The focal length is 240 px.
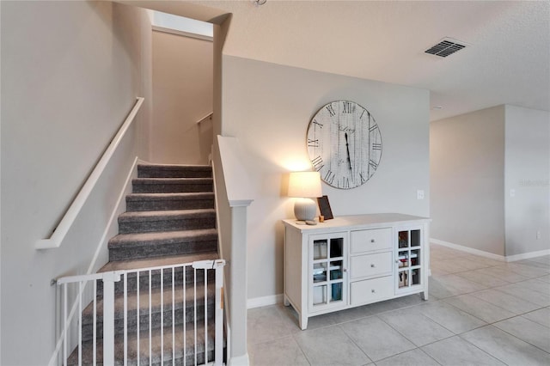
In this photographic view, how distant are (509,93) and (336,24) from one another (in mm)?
2990

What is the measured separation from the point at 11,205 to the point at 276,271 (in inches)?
79.9

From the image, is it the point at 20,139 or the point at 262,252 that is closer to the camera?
the point at 20,139

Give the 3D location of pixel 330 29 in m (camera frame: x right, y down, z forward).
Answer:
(0.44, -1.22, 1.91)

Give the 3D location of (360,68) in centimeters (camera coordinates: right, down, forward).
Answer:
(92, -123, 257)

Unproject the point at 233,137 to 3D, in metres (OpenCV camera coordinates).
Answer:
(-0.39, -0.42, 2.22)

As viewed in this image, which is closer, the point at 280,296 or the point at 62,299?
the point at 62,299

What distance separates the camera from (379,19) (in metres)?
1.77

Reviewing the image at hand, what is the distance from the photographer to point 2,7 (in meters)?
0.99

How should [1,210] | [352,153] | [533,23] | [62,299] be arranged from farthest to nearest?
[352,153] → [533,23] → [62,299] → [1,210]

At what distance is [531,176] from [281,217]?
14.6 ft

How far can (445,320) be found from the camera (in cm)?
213

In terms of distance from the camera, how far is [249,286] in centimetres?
239

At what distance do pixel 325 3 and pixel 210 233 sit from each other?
2017 mm

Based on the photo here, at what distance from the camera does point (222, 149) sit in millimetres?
2068

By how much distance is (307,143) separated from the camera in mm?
2582

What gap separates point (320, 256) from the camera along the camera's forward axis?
2158 millimetres

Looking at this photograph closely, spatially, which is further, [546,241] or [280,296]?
[546,241]

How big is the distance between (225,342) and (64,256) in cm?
114

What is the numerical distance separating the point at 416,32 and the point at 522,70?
5.36 feet

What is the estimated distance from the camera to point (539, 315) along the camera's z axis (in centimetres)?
221

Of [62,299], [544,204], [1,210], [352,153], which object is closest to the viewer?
[1,210]

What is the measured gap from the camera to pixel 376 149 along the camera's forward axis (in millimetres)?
2893
